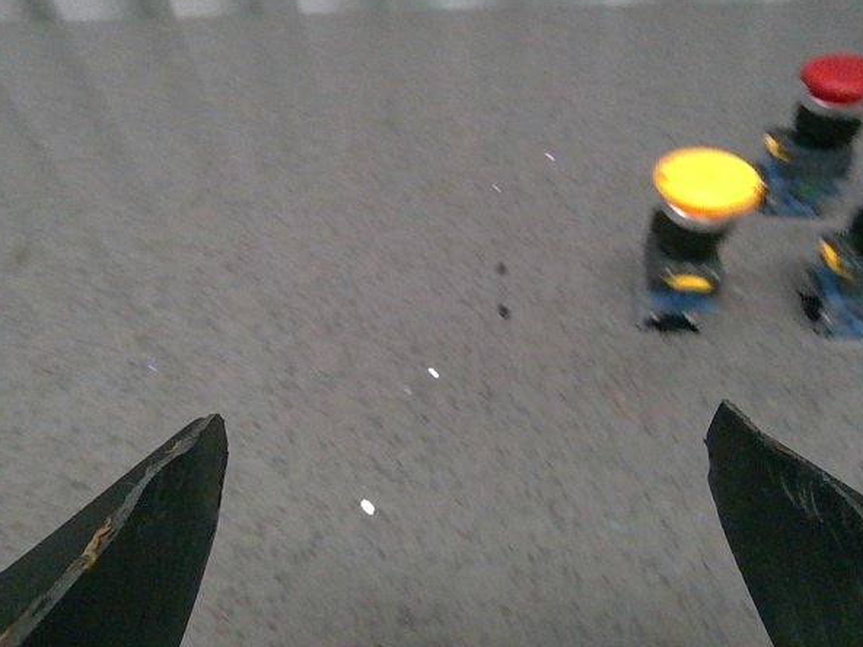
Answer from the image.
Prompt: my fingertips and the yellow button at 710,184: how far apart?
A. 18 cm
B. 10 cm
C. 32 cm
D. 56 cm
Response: A

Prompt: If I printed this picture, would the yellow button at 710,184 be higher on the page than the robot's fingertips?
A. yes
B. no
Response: A

